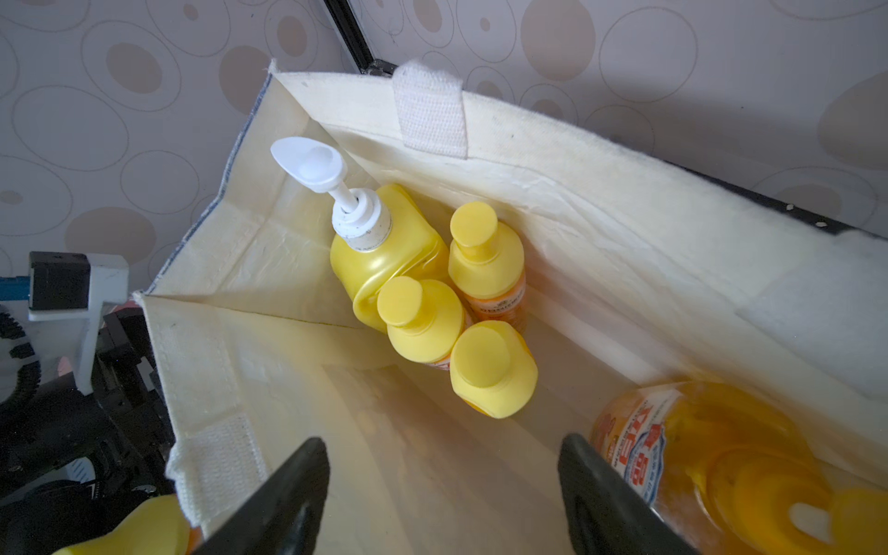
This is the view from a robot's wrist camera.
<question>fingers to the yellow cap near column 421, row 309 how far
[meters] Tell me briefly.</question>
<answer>roughly 0.084m</answer>
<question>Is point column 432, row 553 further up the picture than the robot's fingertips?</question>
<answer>no</answer>
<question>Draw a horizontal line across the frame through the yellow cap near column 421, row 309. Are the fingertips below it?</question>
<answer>yes</answer>
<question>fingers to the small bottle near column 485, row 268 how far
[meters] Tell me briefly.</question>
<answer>roughly 0.120m</answer>
